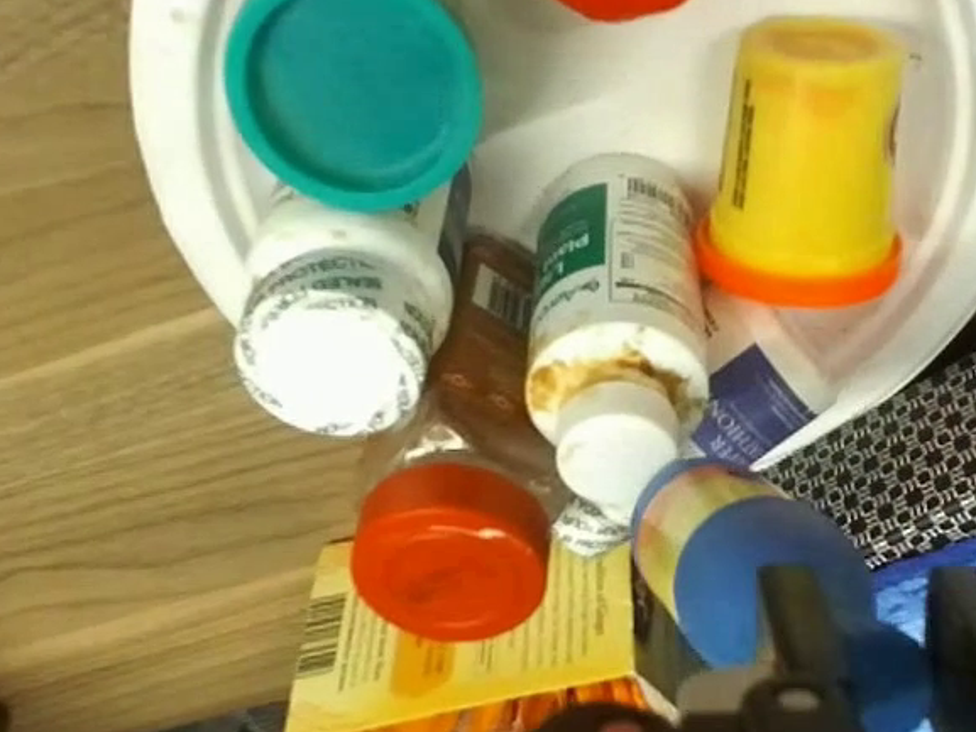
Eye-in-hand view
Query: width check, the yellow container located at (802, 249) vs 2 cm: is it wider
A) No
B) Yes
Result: B
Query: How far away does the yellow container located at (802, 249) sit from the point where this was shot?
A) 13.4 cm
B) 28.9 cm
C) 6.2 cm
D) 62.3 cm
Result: B
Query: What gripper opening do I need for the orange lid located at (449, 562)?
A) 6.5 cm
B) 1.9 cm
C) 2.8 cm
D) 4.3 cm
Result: D
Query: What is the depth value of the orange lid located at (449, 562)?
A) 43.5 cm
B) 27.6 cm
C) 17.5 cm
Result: B
